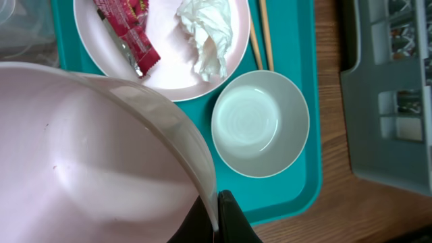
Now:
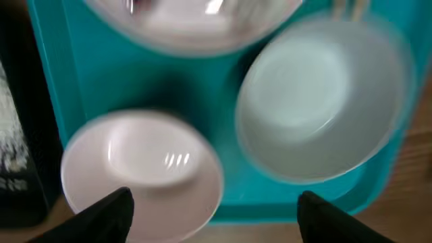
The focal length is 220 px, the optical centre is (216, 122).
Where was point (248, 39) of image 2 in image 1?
[209, 91]
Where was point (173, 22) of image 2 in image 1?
[160, 86]
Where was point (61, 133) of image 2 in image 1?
hidden
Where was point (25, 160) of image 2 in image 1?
hidden
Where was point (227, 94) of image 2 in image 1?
[200, 130]
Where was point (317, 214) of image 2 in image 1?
on the gripper
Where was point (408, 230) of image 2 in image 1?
[353, 216]
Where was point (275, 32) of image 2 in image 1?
[225, 86]
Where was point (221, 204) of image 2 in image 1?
hidden
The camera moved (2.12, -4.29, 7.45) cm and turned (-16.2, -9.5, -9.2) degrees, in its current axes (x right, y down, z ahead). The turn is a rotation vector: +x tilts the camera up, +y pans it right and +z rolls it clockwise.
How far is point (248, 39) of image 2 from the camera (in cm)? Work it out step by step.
Match in image 1: (209, 91)
Lens distortion: small
Corrected for the turn = (209, 91) rotated by (16.2, 9.5, 9.2) degrees = (258, 25)
Shift in y = 25 - 39 = -14 px
Pixels from centre = 25 - 122 = -97 px
Depth = (focal length × move down - pixels from centre × move ahead) / shift = (220 × (-4.29) - (-97) × 7.45) / (-14) = (-943.8 - (-722.65)) / (-14) = -221.15 / (-14) = 15.8 cm
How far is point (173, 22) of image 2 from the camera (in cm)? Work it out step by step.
Match in image 1: (160, 86)
Lens distortion: small
Corrected for the turn = (160, 86) rotated by (16.2, 9.5, 9.2) degrees = (206, 13)
Shift in x = 206 - 173 = 33 px
Pixels from centre = 206 - 216 = -10 px
Depth = (focal length × move right - pixels from centre × move ahead) / shift = (220 × 2.12 - (-10) × 7.45) / 33 = (466.4 - (-74.5)) / 33 = 540.9 / 33 = 16.4 cm
